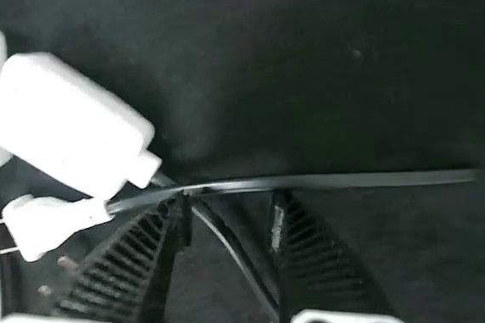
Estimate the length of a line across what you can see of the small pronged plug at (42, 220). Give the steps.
Actual size ≈ 3.1 cm
Edge pixels: (12, 237), (82, 199)
Size in pixels = √((82 − 12)² + (237 − 199)²) = 80 px
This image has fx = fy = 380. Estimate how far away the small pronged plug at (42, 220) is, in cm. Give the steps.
Distance = focal length × actual size ÷ size in pixels = 380 × 3.1 ÷ 80 = 14.7 cm
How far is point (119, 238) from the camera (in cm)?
10.5
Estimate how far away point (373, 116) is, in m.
0.12
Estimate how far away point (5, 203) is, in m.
0.16
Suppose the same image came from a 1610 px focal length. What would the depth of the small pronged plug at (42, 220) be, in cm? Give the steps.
Distance = focal length × actual size ÷ size in pixels = 1610 × 3.1 ÷ 80 = 62.4 cm
